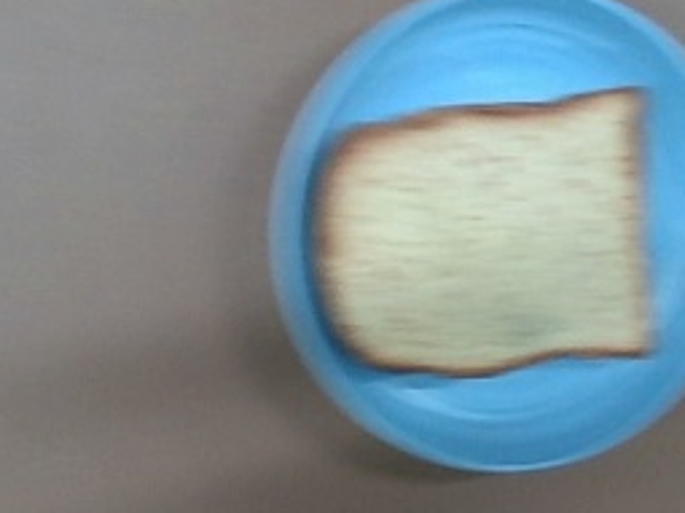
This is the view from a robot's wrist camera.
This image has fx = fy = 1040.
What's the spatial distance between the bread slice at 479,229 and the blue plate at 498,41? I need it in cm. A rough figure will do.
Roughly 8 centimetres in a straight line.

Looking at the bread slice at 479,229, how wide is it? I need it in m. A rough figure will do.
My estimate is 0.14 metres.

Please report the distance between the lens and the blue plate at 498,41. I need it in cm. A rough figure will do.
Close to 43 centimetres.

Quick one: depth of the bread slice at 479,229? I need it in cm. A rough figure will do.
The camera is 41 centimetres from the bread slice at 479,229.

